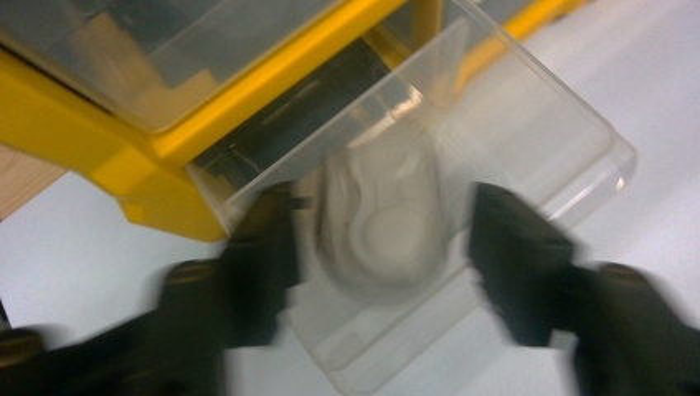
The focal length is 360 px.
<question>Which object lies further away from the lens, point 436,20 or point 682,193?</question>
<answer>point 682,193</answer>
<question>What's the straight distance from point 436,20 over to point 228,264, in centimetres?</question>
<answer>12.5</answer>
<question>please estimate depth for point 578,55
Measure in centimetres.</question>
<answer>22.7</answer>
